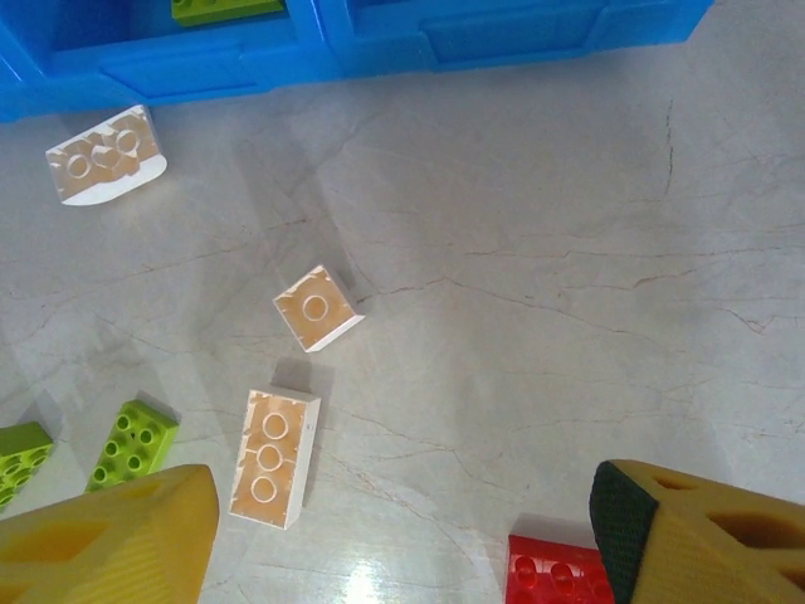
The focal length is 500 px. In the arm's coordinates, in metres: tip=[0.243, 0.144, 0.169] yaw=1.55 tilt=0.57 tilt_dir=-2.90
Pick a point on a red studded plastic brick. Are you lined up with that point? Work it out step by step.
Red studded plastic brick: pixel (555, 573)
Where the gripper would land: (456, 400)
Gap right in the picture ≈ 0.044 m
Gap up in the picture ≈ -0.076 m
Picture right, in the arm's axes = (cos(yaw), sin(yaw)) = (cos(1.55), sin(1.55)) = (0.021, 1.000)
Picture up, in the arm's axes = (-sin(yaw), cos(yaw)) = (-1.000, 0.021)
Move = gap right × picture right + gap up × picture up = 0.044 × (0.021, 1.000) + (-0.076) × (-1.000, 0.021) = (0.077, 0.042) m
New position = tip + move = (0.243, 0.144) + (0.077, 0.042) = (0.320, 0.186) m
Distance to move = √(0.077² + 0.042²) = 0.088 m
Lined up (within 0.02 m)? 0.088 ≥ 0.02, so no
